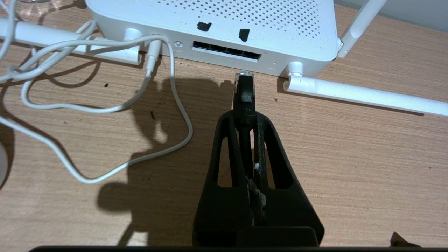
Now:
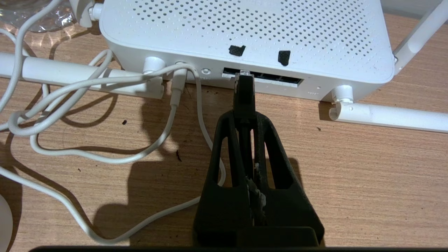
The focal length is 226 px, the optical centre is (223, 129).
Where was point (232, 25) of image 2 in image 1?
[201, 5]
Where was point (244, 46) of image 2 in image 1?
[210, 23]
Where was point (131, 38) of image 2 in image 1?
[113, 10]
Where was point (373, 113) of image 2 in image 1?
[317, 85]
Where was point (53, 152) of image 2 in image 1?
[42, 105]
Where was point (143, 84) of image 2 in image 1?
[123, 51]
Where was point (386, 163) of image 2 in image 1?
[330, 130]
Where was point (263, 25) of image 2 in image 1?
[228, 7]
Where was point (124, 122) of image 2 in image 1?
[105, 85]
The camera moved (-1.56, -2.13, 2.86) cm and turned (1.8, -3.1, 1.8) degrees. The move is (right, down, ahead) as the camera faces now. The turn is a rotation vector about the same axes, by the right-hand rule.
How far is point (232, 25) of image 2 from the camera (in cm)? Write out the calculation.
Match in image 1: (201, 5)
Lens distortion: small
With the camera's turn undone = (201, 5) rotated by (-1.8, 3.1, -1.8) degrees = (210, 15)
Disparity in x = 210 - 232 = -22 px
Pixels from centre = 210 - 223 = -13 px
Depth = (focal length × move right - pixels from centre × move ahead) / disparity = (226 × (-1.56) - (-13) × 2.86) / (-22) = (-352.56 - (-37.18)) / (-22) = -315.38 / (-22) = 14.3 cm
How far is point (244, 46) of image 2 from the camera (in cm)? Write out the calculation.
Match in image 1: (210, 23)
Lens distortion: small
With the camera's turn undone = (210, 23) rotated by (-1.8, 3.1, -1.8) degrees = (219, 32)
Disparity in x = 219 - 244 = -25 px
Pixels from centre = 219 - 223 = -4 px
Depth = (focal length × move right - pixels from centre × move ahead) / disparity = (226 × (-1.56) - (-4) × 2.86) / (-25) = (-352.56 - (-11.44)) / (-25) = -341.12 / (-25) = 13.6 cm
